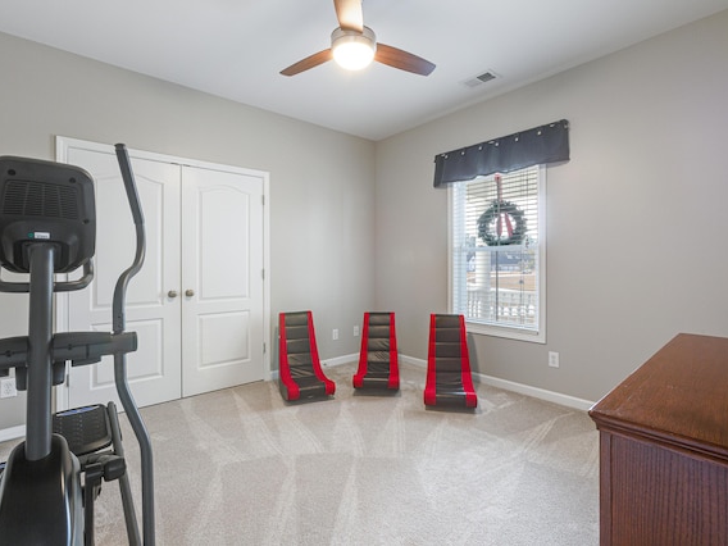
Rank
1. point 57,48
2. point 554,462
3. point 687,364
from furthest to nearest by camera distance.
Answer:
point 57,48, point 554,462, point 687,364

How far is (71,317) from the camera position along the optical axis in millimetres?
2845

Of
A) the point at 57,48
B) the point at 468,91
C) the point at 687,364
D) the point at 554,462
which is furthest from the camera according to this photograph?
the point at 468,91

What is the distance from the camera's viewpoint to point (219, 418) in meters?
2.95

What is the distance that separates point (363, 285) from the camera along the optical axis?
4785mm

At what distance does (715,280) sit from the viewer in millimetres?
2438

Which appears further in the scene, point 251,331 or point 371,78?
point 251,331

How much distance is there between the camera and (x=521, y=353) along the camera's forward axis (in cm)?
344

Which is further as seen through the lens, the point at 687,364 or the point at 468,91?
the point at 468,91

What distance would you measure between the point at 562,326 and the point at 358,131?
3.08 meters

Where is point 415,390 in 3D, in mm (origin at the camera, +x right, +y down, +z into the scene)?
(493, 1115, 3578)

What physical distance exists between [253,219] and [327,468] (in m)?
2.49

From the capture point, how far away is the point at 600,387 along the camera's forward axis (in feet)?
9.70

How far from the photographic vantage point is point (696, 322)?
2514mm

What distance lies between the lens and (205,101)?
3.48 meters

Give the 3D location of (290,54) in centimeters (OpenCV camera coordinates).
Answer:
(-56, -167, 288)

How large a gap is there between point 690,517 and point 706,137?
2711mm

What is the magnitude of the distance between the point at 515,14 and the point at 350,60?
1126 millimetres

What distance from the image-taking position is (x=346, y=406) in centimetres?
318

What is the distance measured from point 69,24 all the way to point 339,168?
2.63m

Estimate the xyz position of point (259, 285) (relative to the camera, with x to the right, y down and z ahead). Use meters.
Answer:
(-1.07, 0.13, 3.87)

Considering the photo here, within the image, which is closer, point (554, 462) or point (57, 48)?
point (554, 462)

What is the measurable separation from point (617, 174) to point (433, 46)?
1680mm
